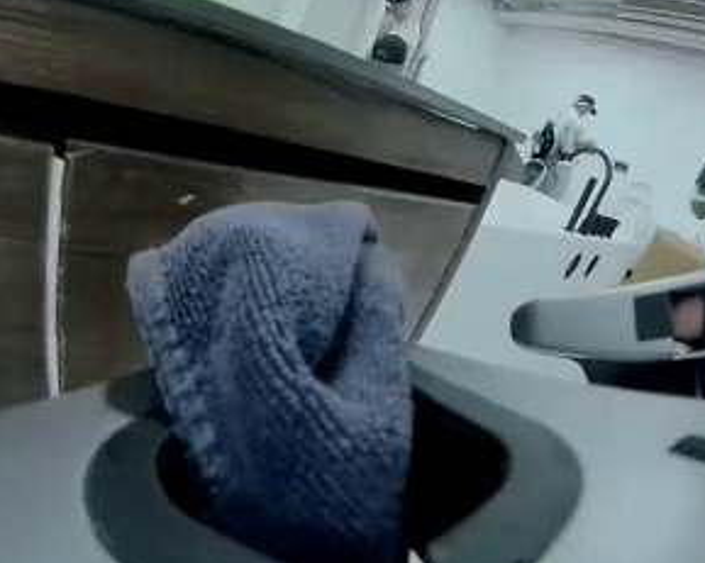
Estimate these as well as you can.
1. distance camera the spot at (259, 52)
16.8 cm
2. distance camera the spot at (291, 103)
19.7 cm
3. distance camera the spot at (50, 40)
11.0 cm
